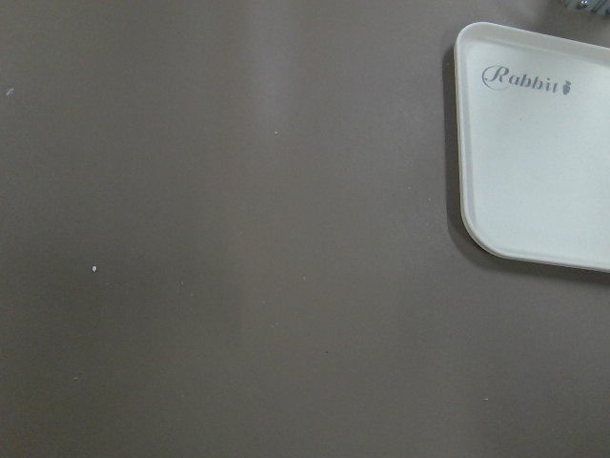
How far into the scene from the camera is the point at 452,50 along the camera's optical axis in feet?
1.288

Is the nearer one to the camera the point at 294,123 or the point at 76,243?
the point at 76,243

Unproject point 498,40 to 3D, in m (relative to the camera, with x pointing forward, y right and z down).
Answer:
(0.402, 0.176, -0.173)

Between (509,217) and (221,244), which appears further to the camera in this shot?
(509,217)

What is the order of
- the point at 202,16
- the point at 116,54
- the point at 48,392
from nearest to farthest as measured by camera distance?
1. the point at 48,392
2. the point at 116,54
3. the point at 202,16

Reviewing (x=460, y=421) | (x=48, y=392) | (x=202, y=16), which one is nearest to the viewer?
(x=48, y=392)

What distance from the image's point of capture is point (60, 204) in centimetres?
28.9

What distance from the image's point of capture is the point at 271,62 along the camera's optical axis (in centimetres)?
35.6

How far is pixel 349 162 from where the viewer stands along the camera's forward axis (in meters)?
0.335

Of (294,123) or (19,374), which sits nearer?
(19,374)

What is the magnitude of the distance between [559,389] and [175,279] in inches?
10.52

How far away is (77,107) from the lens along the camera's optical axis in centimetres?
31.5

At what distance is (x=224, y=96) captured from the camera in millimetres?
338

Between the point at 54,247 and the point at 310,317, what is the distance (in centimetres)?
16.8

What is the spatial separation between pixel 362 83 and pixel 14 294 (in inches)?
11.41

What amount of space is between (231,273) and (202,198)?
2.23 inches

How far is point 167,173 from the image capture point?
0.309 metres

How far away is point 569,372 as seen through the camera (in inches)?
12.00

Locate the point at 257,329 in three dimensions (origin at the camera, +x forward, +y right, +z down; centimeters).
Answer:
(28.2, -3.0, 6.2)

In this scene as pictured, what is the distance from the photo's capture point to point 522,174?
0.355m

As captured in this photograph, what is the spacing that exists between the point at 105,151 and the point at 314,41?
18.9 cm

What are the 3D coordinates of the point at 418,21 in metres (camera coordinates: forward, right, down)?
(0.398, 0.102, -0.189)

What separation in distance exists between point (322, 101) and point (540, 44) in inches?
8.75
